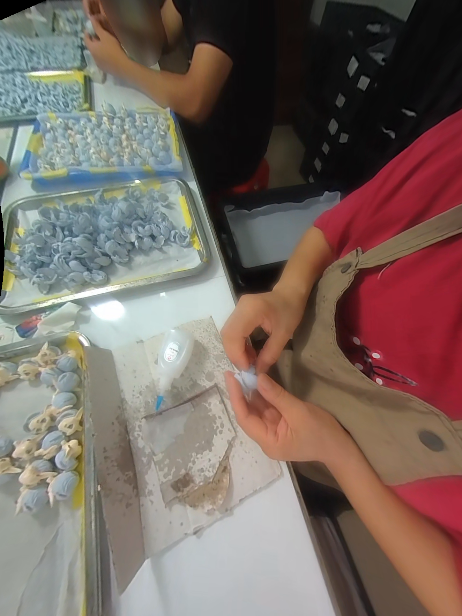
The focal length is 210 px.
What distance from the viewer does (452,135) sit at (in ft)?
0.581

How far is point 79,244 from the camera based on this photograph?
0.347 metres

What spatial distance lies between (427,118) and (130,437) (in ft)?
5.138

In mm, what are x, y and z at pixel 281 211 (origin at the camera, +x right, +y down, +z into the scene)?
(193, -366, 800)

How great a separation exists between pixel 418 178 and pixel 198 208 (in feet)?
1.187

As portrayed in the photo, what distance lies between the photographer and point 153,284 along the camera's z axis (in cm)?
34.8

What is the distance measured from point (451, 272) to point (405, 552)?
27.3 centimetres

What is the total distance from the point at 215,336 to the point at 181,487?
0.187 metres

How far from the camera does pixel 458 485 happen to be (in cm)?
15.0

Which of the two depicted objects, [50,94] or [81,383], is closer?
[81,383]

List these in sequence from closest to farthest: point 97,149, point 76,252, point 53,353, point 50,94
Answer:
point 53,353
point 76,252
point 97,149
point 50,94

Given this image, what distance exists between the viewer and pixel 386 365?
20.2cm

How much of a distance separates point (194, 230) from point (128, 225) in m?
0.116

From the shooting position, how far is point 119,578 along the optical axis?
18.8 cm

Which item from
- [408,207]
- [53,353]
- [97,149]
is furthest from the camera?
[97,149]

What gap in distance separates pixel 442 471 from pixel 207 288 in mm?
340

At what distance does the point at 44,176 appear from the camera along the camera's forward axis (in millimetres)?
434

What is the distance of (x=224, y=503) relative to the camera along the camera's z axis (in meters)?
0.238

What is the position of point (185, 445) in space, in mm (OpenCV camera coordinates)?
(-56, 172, 262)

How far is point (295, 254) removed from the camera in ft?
1.122

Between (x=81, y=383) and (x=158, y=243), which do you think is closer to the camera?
(x=81, y=383)

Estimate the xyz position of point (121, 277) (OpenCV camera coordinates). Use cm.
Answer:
(-18.9, -5.3, 36.5)
